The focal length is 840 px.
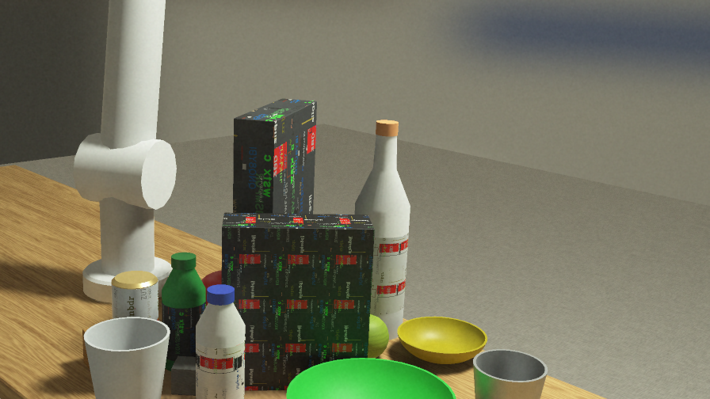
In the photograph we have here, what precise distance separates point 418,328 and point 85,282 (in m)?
0.51

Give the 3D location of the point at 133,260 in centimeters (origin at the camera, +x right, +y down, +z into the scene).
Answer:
(-33.2, 9.2, 125.8)

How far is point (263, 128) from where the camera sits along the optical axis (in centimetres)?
102.3

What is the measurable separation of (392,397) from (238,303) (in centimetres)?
21.1

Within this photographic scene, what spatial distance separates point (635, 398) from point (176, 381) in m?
2.03

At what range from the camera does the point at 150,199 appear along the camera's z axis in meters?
1.23

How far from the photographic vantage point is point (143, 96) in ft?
4.00

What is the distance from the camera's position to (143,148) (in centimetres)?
121.2

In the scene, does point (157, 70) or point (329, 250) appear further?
point (157, 70)

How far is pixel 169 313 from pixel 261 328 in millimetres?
125

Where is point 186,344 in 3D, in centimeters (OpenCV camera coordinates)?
(-20.8, 17.9, 103.4)

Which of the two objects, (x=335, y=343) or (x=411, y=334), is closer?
(x=335, y=343)

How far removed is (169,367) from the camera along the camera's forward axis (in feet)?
3.43

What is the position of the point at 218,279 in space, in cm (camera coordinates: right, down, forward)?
(-18.9, 11.1, 115.6)

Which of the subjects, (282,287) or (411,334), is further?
(411,334)

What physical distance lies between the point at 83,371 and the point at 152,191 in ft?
0.98

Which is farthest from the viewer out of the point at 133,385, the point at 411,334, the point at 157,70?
the point at 157,70

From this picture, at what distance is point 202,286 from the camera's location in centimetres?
103.9

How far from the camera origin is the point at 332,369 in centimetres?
98.9

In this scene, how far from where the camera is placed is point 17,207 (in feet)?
5.64

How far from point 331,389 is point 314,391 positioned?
0.03 meters

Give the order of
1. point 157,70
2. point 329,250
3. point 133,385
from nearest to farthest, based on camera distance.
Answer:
1. point 133,385
2. point 329,250
3. point 157,70

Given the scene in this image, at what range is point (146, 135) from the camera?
1.23 meters
